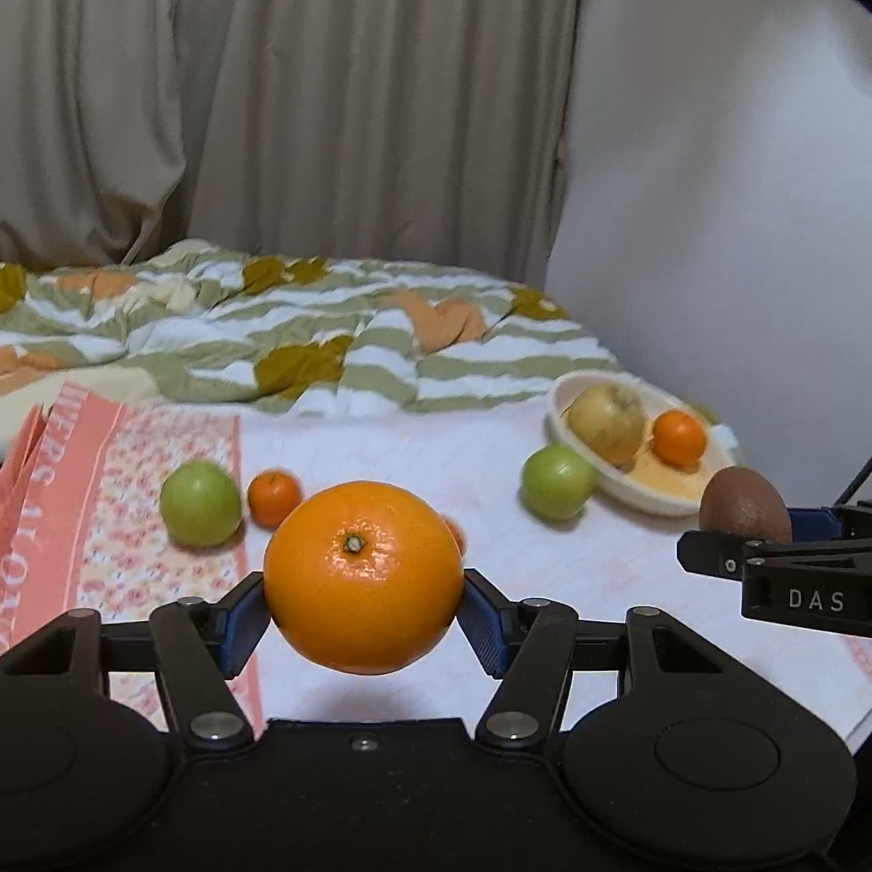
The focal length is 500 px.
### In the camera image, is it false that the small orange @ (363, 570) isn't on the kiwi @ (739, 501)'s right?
no

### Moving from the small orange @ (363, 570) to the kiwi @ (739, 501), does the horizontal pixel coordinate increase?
yes

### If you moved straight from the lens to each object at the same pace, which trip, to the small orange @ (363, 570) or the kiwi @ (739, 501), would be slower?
the kiwi

